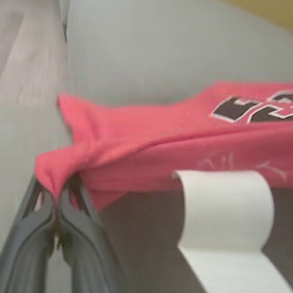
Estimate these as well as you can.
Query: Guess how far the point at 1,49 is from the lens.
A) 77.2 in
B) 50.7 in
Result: B) 50.7 in
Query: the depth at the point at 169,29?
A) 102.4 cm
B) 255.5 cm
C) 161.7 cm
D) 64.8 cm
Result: D) 64.8 cm
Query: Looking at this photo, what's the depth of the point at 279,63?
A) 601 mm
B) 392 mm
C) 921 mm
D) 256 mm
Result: A) 601 mm
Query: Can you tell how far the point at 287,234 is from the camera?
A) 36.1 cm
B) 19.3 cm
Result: B) 19.3 cm
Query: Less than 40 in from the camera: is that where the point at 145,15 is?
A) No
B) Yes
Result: B) Yes
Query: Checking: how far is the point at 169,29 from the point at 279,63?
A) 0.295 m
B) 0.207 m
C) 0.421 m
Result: B) 0.207 m
